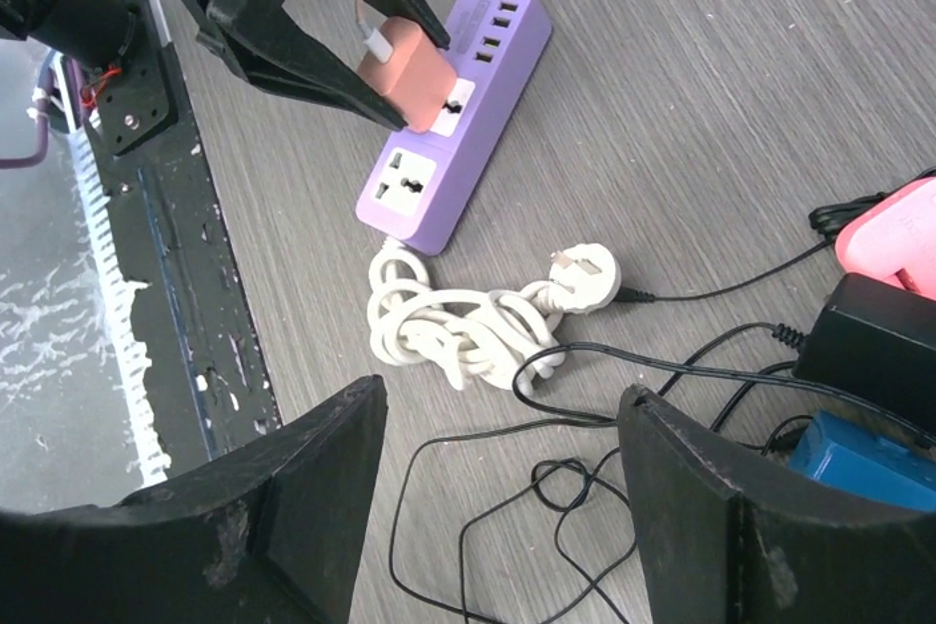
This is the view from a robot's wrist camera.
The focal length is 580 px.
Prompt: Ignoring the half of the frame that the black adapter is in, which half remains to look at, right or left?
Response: left

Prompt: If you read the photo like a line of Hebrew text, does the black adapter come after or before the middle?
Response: before

